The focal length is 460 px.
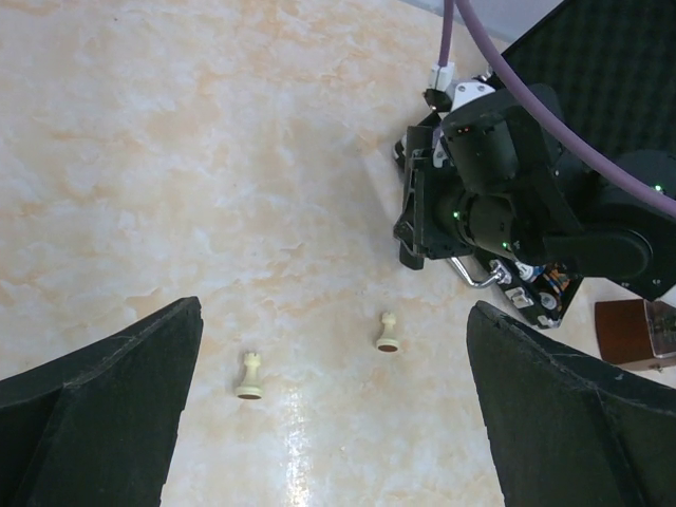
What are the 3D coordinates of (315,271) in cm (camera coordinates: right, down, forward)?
(-2.4, 1.9, 47.0)

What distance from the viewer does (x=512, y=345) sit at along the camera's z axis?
0.11m

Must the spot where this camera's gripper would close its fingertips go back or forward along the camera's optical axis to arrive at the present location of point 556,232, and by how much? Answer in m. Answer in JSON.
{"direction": "forward", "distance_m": 0.142}

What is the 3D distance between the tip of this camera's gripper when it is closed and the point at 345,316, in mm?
325

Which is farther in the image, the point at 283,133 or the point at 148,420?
the point at 283,133

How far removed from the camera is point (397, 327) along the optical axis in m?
0.50

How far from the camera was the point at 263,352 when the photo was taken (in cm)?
42.1

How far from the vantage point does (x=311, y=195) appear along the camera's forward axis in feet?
1.62

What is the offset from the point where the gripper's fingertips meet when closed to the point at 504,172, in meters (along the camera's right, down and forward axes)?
(0.112, -0.072, 0.151)

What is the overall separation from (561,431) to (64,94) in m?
0.47

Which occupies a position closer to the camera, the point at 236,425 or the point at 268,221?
the point at 236,425

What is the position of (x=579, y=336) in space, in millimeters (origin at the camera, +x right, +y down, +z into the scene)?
(332, 114, 630)

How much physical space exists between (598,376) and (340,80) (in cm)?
53.0

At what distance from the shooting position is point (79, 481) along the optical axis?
7.8 cm

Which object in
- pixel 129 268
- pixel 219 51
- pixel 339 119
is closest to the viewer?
pixel 129 268

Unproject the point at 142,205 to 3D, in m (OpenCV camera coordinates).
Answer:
(-0.177, -0.043, 0.408)

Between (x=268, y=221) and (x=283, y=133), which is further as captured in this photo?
(x=283, y=133)

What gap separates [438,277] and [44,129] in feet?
1.40

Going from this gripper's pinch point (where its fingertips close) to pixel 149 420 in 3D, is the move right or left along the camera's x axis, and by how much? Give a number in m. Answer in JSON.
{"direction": "left", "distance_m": 0.042}

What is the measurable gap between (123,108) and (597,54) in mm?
575

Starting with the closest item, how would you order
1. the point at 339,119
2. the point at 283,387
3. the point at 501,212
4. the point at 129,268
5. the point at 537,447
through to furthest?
1. the point at 537,447
2. the point at 501,212
3. the point at 129,268
4. the point at 283,387
5. the point at 339,119

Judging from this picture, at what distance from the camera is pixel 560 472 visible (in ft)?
0.28

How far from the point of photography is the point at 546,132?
27.9cm

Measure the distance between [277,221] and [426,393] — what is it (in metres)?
0.24

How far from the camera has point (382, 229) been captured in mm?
526

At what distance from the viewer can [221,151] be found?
459 millimetres

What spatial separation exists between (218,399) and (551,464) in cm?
34.5
